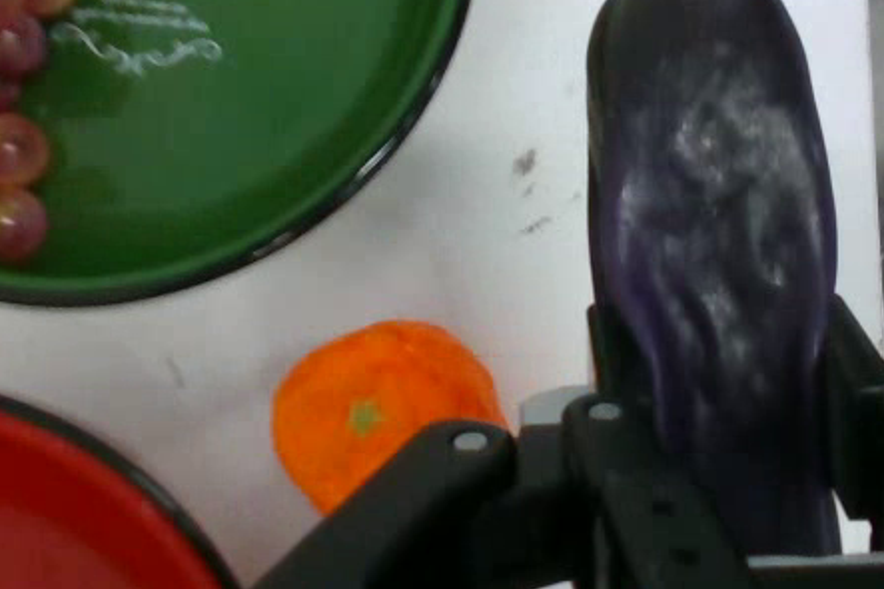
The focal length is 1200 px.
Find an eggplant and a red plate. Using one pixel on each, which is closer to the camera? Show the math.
Eggplant: pixel (713, 204), depth ≈ 17.9 cm
Red plate: pixel (52, 584), depth ≈ 34.4 cm
Compare the depths: 17.9 < 34.4
Closer to the camera: eggplant
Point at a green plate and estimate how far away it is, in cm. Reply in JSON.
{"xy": [252, 48], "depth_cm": 38.7}
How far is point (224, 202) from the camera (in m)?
0.367
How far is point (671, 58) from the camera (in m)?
0.184
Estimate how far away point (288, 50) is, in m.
0.386
